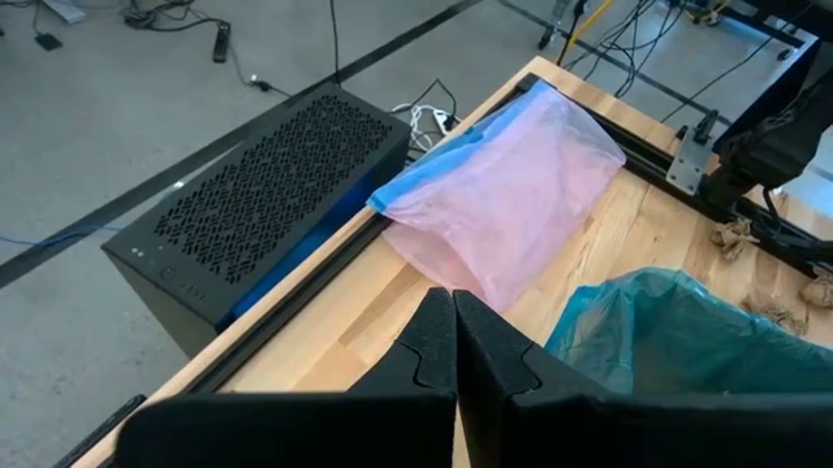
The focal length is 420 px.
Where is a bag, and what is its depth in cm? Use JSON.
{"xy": [490, 202], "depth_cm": 55.3}
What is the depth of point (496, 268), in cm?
51.5
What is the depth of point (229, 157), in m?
0.83
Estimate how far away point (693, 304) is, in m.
0.29
